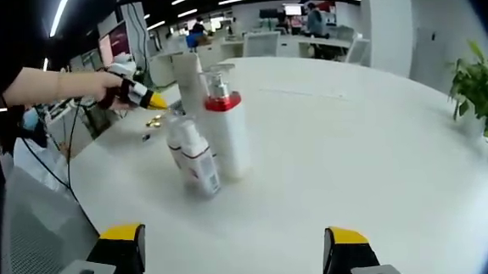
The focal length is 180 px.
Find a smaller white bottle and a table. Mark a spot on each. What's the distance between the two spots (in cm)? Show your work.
Smaller white bottle: pixel (191, 156), depth ≈ 20.4 cm
Table: pixel (352, 154), depth ≈ 26.3 cm
Offset in the image plane ≈ 26.6 cm
Depth offset = 26.3 − 20.4 = 5.9 cm
Total distance = √(offset in the image plane² + depth offset²) = √(26.6² + 5.9²) = 27.2 cm
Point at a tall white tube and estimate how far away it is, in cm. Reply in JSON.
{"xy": [191, 78], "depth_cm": 20.8}
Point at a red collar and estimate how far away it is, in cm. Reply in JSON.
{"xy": [223, 103], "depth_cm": 19.9}
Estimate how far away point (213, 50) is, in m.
2.439
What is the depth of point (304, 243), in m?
0.170
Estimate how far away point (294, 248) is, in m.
0.168
